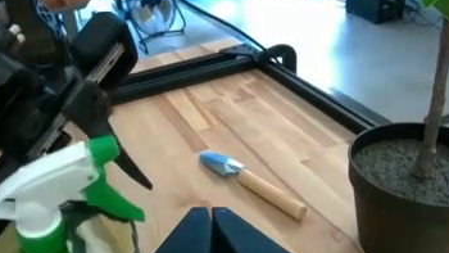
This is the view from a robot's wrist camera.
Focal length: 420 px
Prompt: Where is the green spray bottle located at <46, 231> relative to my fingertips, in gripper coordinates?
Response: 9.5 centimetres left / 8.3 centimetres down / 13.9 centimetres forward

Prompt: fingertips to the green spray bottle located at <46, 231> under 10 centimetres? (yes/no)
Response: no

